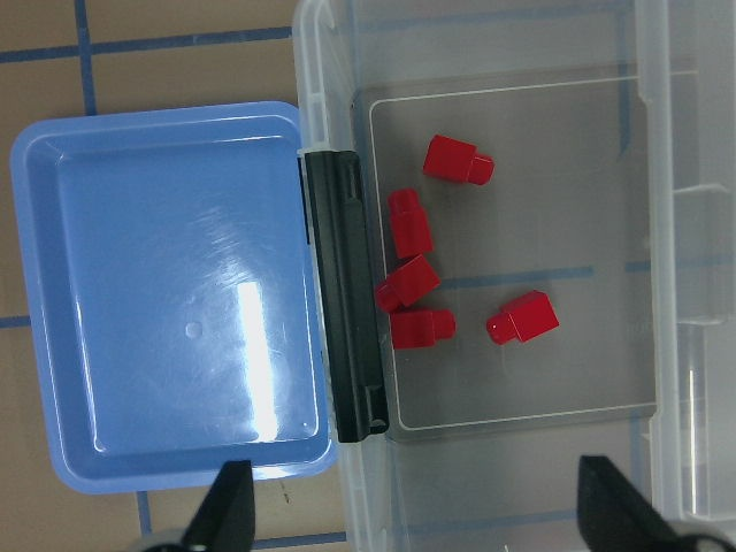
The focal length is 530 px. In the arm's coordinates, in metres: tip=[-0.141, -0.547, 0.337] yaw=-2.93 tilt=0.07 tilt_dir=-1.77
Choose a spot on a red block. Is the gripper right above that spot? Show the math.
Red block: pixel (524, 316)
Spot straight below the gripper: (385, 357)
Offset right in the image ≈ 0.129 m
Offset up in the image ≈ 0.007 m
Image right, in the arm's axes = (cos(yaw), sin(yaw)) = (cos(-2.93), sin(-2.93)) = (-0.978, -0.210)
Image up, in the arm's axes = (-sin(yaw), cos(yaw)) = (0.210, -0.978)
Move = offset right × image right + offset up × image up = 0.129 × (-0.978, -0.210) + 0.007 × (0.210, -0.978) = (-0.125, -0.034) m
Target = tip + move = (-0.141, -0.547) + (-0.125, -0.034) = (-0.266, -0.581) m
Length of the move = √((-0.125)² + (-0.034)²) = 0.130 m
Lined up (within 0.02 m)? 0.130 ≥ 0.02, so no
